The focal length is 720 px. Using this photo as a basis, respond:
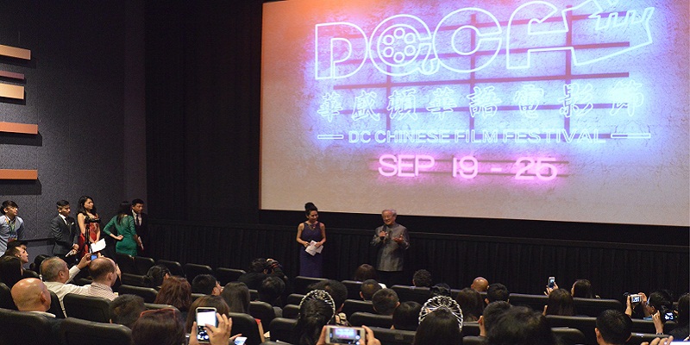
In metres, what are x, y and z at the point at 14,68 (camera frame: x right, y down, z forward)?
(-4.72, -1.48, 10.24)

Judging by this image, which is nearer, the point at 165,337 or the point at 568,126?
the point at 165,337

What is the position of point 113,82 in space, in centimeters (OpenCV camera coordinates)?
(-380, -148, 1177)

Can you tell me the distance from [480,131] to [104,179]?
6287 millimetres

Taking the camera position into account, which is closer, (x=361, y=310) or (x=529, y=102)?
(x=361, y=310)

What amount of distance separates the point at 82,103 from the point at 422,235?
5.80 m

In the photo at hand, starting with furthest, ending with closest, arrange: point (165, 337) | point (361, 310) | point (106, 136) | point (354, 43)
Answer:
point (106, 136) > point (354, 43) > point (361, 310) > point (165, 337)

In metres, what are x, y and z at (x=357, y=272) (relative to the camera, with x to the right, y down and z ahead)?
(0.12, 0.98, 7.06)

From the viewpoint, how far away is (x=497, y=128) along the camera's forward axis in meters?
8.66

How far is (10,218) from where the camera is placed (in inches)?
369

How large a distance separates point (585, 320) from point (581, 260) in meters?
3.84

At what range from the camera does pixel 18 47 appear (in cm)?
1028

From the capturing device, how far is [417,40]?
925 cm

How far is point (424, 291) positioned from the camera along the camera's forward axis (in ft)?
20.5

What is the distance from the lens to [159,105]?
1159cm

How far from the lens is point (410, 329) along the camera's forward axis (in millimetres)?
4258

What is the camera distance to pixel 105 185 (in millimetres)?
11656

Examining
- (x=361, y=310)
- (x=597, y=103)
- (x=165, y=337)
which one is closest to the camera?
(x=165, y=337)

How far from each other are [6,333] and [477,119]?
6148 mm

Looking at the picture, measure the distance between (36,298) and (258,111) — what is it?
21.3 ft

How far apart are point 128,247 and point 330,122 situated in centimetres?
335

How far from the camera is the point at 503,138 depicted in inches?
340

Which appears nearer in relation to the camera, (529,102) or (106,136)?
(529,102)
